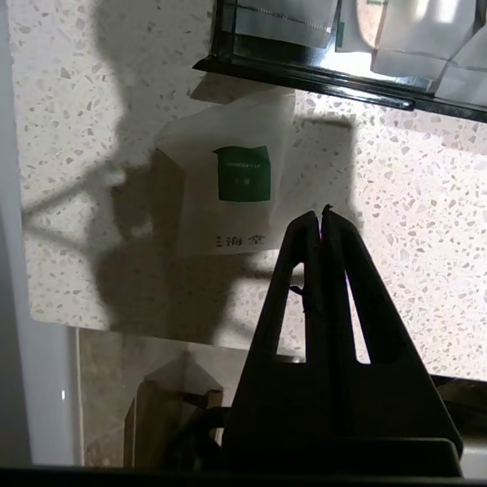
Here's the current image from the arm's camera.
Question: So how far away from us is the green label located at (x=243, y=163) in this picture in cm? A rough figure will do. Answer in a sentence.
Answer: I'd say 21 centimeters.

